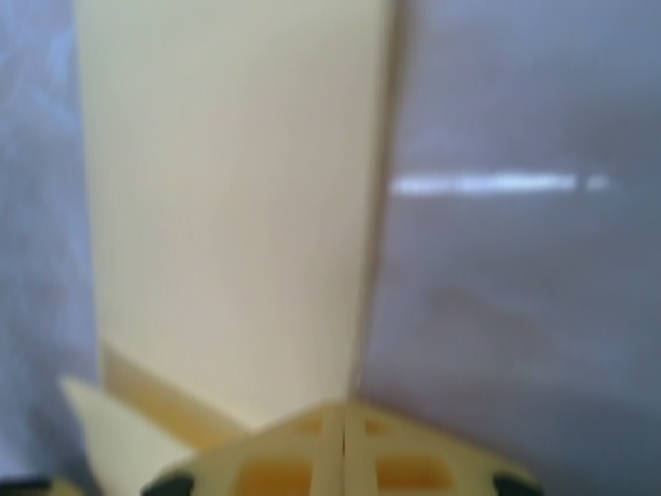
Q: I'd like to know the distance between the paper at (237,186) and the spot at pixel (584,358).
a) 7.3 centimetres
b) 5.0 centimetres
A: a
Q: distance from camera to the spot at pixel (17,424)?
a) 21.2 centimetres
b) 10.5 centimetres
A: a
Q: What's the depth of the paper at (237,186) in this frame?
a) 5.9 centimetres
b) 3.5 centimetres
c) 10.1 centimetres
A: c
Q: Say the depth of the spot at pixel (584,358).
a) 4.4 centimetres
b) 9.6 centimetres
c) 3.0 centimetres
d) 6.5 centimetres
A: d
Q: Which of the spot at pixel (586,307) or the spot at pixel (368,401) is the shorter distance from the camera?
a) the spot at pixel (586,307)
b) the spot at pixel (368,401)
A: a
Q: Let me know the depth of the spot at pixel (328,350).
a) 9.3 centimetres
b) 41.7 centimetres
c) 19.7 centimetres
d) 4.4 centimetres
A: a
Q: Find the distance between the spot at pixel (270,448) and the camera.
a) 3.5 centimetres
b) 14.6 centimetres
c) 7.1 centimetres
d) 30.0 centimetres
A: c
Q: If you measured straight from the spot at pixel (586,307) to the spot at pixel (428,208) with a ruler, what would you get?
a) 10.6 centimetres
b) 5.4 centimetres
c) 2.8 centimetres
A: c
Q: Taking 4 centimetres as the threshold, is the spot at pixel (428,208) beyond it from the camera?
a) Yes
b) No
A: a
